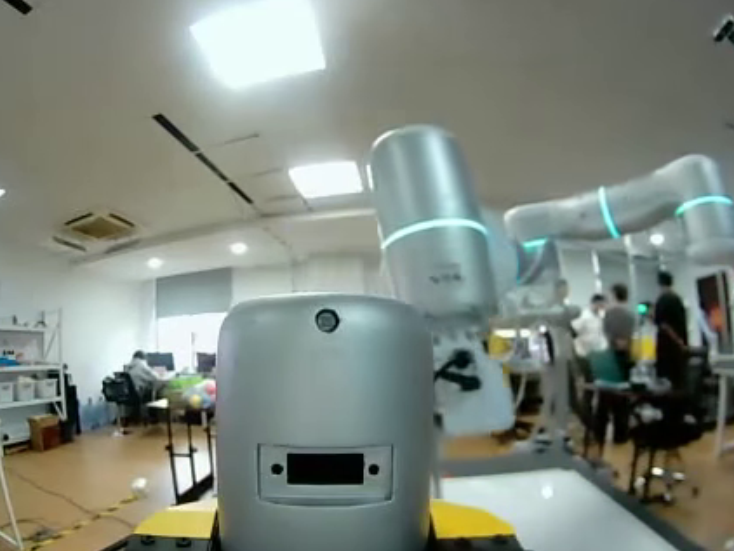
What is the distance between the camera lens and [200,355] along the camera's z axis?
4.909 m

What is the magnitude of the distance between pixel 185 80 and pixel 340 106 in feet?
3.404

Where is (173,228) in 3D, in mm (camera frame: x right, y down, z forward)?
(-2291, -649, 3990)

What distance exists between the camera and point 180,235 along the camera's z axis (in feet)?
13.542

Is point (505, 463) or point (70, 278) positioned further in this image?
point (70, 278)

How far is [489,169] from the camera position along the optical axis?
3277mm

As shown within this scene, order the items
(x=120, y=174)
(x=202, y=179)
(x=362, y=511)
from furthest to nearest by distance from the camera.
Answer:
(x=202, y=179) > (x=120, y=174) > (x=362, y=511)

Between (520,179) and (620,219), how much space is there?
10.438 feet

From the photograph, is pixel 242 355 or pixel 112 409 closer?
pixel 242 355

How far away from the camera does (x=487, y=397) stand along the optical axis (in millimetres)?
262

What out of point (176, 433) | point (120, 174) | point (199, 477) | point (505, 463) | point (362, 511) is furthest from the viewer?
point (176, 433)

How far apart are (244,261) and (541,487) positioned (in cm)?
518.5

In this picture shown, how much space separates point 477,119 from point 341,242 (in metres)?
2.761

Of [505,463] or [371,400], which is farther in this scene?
[505,463]

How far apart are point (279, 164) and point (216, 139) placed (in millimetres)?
654

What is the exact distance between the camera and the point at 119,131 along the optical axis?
6.720ft

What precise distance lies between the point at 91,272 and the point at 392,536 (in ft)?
19.094

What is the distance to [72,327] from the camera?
381.0cm

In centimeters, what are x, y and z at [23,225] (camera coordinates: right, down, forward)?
(-370.3, -80.9, 273.3)

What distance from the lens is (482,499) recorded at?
486 mm

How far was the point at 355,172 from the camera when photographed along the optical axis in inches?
130.18

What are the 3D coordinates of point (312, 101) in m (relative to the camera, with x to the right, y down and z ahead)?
(-0.333, -1.188, 2.275)

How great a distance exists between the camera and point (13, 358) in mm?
2644
